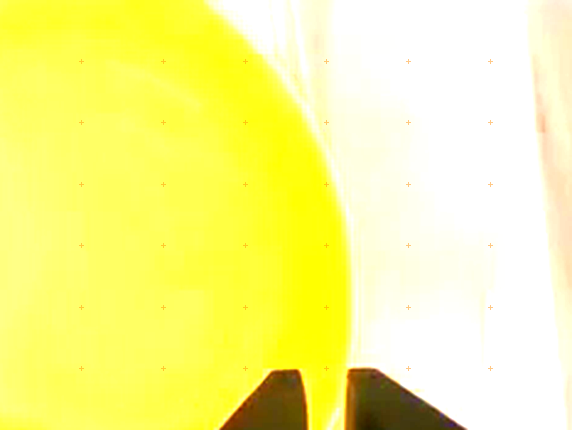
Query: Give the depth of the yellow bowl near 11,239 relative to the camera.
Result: ~18.1 cm.
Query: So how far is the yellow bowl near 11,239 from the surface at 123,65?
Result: ~4.8 cm.
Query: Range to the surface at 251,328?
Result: ~17.8 cm.
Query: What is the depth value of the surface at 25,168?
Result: ~17.9 cm.
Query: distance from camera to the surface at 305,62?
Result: ~17.3 cm.
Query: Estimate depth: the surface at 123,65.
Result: ~17.2 cm.
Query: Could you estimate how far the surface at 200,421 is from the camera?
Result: ~18.1 cm.
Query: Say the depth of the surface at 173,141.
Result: ~17.5 cm.
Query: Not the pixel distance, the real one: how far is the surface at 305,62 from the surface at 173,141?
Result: ~3.3 cm.
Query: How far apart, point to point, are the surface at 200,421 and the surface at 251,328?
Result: ~2.6 cm.
